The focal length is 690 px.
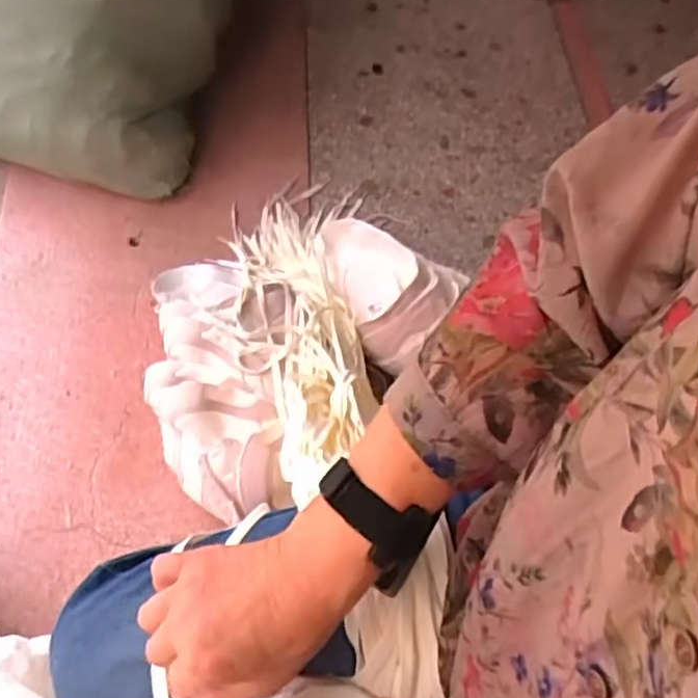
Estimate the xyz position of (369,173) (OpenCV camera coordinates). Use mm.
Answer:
(33, -313, 1237)

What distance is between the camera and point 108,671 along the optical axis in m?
0.416

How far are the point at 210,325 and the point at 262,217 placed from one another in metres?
0.357

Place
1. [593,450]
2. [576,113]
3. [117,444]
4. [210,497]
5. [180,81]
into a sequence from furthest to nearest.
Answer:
[576,113] > [180,81] > [117,444] > [210,497] > [593,450]

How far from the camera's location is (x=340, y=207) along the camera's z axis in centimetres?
119.2

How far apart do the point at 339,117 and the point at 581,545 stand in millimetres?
1155

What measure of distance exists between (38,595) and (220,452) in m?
0.292

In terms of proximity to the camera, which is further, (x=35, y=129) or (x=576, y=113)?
(x=576, y=113)

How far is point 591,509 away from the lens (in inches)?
10.66

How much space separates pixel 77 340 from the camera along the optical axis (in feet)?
3.293

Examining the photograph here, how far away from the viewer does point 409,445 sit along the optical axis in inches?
13.42

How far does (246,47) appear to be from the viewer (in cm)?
125.7

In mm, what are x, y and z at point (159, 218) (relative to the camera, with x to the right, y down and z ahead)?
(-315, -215, 1127)

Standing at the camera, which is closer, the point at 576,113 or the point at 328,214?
the point at 328,214

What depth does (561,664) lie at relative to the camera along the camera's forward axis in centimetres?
29.5

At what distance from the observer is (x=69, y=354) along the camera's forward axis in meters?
0.992

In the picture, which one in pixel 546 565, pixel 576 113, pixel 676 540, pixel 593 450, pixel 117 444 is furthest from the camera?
pixel 576 113

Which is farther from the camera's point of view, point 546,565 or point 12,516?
point 12,516

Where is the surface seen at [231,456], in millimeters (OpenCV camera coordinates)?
(-143, 128, 828)

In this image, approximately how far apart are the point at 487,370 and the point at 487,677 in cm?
14.9

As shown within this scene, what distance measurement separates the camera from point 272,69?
1.304 meters

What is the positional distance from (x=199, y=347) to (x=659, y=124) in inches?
25.08

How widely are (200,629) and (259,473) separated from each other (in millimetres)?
402
